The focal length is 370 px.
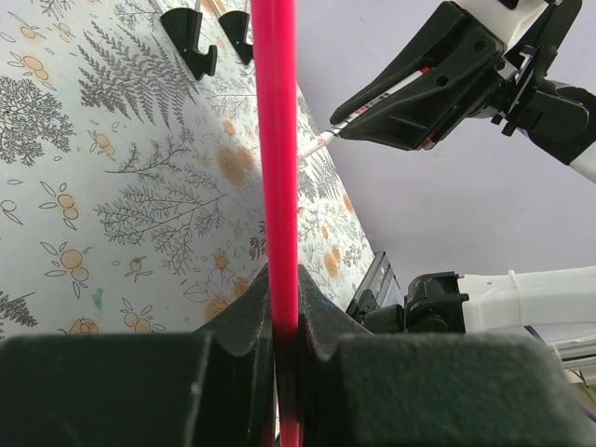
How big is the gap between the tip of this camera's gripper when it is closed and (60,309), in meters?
0.133

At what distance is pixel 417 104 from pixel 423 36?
5.1 cm

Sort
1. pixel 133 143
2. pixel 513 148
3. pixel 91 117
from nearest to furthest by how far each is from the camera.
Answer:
pixel 91 117
pixel 133 143
pixel 513 148

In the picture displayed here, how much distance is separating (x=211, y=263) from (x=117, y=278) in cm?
9.2

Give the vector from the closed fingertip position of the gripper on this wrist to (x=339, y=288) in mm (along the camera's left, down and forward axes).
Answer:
(-72, 71, 381)

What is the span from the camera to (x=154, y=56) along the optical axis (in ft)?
1.138

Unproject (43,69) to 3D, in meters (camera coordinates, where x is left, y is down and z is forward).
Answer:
(0.163, -0.104, 0.237)

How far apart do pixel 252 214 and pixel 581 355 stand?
0.677 m

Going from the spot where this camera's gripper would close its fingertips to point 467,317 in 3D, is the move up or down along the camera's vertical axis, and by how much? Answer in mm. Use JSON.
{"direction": "down", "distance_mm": 92}

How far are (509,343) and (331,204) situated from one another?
600mm

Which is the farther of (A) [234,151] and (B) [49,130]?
(A) [234,151]

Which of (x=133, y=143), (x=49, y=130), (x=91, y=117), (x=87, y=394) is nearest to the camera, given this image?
(x=87, y=394)

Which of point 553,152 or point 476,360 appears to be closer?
point 476,360

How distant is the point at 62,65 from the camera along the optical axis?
25.2cm

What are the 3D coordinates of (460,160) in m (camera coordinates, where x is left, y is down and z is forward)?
(-0.326, -0.127, 0.698)

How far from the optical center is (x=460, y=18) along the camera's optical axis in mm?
264

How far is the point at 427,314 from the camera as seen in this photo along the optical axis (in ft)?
1.506

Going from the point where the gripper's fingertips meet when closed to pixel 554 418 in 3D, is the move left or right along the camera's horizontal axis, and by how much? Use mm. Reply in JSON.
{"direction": "right", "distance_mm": 23}

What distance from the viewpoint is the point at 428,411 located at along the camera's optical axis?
3.0cm

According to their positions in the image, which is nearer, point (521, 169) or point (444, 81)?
point (444, 81)

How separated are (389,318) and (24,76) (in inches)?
18.12

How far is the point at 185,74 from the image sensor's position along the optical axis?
383 millimetres

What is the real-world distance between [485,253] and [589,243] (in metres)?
0.173

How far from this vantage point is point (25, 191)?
0.201 m

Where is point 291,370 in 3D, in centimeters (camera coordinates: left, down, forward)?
(0.0, 3.7, 9.4)

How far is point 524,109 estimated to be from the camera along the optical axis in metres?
0.333

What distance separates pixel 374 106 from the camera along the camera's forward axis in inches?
10.64
